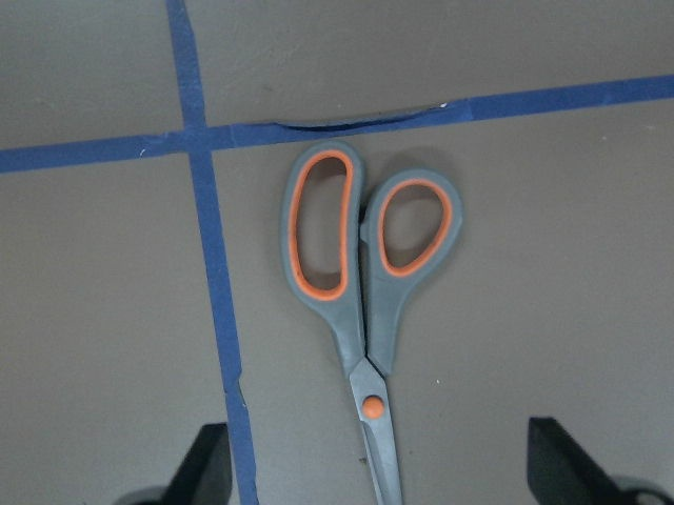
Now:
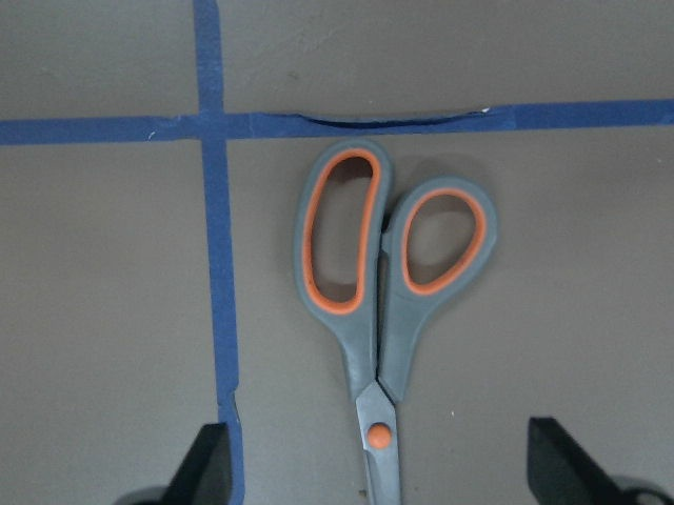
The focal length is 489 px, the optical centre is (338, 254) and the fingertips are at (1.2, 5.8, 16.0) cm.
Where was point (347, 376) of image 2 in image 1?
[339, 356]
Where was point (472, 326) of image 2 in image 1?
[448, 301]
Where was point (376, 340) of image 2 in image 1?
[363, 321]
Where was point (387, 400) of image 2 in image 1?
[377, 374]
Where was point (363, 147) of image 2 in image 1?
[336, 148]
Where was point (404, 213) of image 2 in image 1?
[378, 204]
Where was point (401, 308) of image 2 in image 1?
[383, 290]
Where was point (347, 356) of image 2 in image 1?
[337, 337]
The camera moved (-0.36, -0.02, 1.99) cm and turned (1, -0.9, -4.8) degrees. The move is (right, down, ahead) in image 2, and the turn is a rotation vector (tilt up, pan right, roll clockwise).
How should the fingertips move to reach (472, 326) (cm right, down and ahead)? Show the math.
In image 1: (448, 301)
Lens distortion: small
Corrected for the turn = (448, 301) rotated by (-1, 0.9, 4.8) degrees = (452, 319)
Parallax in x = 452 - 472 = -20 px
Pixels from centre = 452 - 338 = 114 px
Depth = (focal length × move right - pixels from centre × move ahead) / parallax = (489 × (-0.36) - 114 × 1.99) / (-20) = (-176.04 - 226.86) / (-20) = -402.9 / (-20) = 20.1 cm
Right of the camera = (x - centre x) × depth / focal length = (472 - 338) × 20.1 / 489 = 5.5 cm
Down from the camera = (y - centre y) × depth / focal length = (326 - 254) × 20.1 / 489 = 3.0 cm
From the fingertips = (right, down, depth) - fingertips = (5.5, 3.0, 20.1) - (1.2, 5.8, 16.0) = (4.3, -2.8, 4.1) cm
If I closed now, would that point be between the fingertips? no
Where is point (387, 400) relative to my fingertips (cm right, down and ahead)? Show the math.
In image 1: (377, 374)
Lens distortion: small
Corrected for the turn = (377, 374) rotated by (-1, 0.9, 4.8) degrees = (374, 386)
Parallax in y = 386 - 400 = -14 px
Pixels from centre = 386 - 254 = 132 px
Depth = (focal length × move down - pixels from centre × move ahead) / parallax = (489 × (-0.02) - 132 × 1.99) / (-14) = (-9.78 - 262.68) / (-14) = -272.46 / (-14) = 19.5 cm
Right of the camera = (x - centre x) × depth / focal length = (387 - 338) × 19.5 / 489 = 2.0 cm
Down from the camera = (y - centre y) × depth / focal length = (400 - 254) × 19.5 / 489 = 5.8 cm
From the fingertips = (right, down, depth) - fingertips = (2.0, 5.8, 19.5) - (1.2, 5.8, 16.0) = (0.8, 0.0, 3.5) cm
If I closed now, would that point be between the fingertips? no
